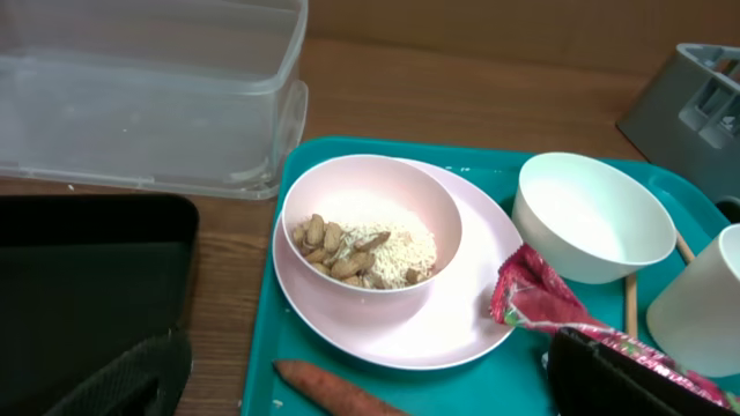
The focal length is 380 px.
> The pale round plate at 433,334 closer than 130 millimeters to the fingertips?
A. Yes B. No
B
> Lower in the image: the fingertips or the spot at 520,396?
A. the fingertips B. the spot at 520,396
B
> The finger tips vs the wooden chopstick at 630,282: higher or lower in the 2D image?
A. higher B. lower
B
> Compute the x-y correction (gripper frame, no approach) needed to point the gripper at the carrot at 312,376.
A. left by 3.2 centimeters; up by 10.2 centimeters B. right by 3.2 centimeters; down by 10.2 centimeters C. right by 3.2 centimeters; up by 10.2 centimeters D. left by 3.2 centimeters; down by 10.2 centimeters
D
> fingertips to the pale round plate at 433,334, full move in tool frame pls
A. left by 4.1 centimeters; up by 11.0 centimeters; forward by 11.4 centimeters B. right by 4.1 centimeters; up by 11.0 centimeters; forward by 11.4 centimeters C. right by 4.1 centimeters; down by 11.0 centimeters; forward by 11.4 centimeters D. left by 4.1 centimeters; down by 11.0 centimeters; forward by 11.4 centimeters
C
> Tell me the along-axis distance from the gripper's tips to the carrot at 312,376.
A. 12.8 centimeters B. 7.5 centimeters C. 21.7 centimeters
B
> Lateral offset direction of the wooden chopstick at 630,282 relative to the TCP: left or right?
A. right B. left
A
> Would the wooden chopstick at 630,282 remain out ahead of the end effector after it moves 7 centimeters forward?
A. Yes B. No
A
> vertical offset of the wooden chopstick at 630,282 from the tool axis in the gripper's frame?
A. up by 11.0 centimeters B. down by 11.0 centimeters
B
